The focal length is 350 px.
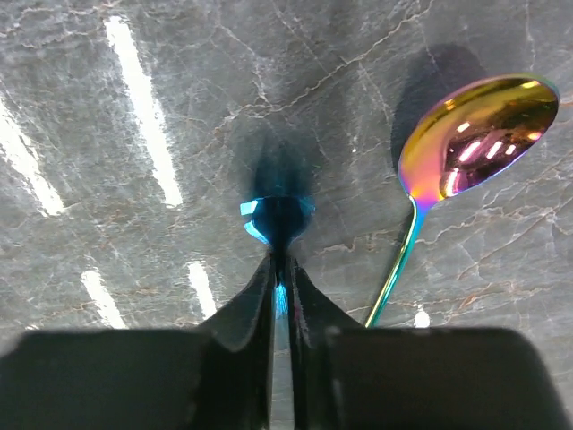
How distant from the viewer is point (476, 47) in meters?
0.105

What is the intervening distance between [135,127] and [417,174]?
96 mm

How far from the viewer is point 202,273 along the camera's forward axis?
155 millimetres

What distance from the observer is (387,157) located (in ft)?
0.409

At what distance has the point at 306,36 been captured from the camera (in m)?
0.102

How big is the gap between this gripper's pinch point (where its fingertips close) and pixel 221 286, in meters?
0.031

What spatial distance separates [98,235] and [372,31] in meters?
0.125

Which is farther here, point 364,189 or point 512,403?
point 364,189

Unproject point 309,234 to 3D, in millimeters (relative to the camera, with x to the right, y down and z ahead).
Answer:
(10, 7, 144)

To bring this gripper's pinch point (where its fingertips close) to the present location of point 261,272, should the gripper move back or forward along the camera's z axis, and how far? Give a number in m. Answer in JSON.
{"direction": "back", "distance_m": 0.026}

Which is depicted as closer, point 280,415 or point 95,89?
point 95,89

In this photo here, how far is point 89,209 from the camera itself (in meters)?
0.134

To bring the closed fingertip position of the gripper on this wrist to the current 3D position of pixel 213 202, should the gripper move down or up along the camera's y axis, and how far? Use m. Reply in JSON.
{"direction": "up", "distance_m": 0.026}

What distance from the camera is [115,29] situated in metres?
0.100

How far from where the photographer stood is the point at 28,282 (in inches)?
6.11

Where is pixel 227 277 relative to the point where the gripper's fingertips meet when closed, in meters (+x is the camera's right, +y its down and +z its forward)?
(-0.024, 0.007, 0.007)

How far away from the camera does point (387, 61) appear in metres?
0.107

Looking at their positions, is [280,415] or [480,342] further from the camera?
[280,415]

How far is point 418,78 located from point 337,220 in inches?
2.31

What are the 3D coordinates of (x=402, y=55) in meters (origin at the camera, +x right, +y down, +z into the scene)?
(0.036, -0.049, 0.106)

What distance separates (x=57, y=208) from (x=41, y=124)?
34 mm

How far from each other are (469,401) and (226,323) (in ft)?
0.194

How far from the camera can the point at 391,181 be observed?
13.0 centimetres

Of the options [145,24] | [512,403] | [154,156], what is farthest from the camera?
[154,156]

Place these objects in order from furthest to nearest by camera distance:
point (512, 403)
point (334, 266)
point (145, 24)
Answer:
point (334, 266), point (145, 24), point (512, 403)

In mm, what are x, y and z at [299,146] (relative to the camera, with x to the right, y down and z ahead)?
(5, -24, 122)

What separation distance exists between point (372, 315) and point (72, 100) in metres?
0.153
